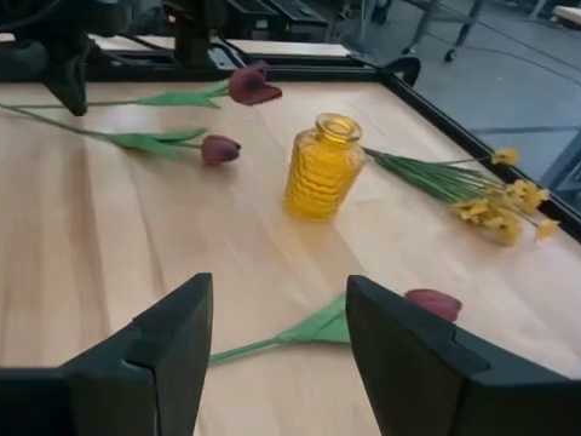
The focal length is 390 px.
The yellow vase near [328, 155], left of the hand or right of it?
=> right
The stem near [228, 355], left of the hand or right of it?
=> left
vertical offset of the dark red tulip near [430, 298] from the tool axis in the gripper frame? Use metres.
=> 0.121 m down
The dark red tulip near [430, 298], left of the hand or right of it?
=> right
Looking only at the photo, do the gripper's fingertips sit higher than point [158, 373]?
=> yes
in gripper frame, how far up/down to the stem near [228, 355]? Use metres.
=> 0.139 m down
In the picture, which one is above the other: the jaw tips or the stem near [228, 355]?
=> the jaw tips
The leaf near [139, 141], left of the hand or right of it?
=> left
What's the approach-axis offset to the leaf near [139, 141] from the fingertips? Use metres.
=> about 0.360 m
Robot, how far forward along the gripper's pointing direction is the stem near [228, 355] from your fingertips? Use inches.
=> about 5.5 in
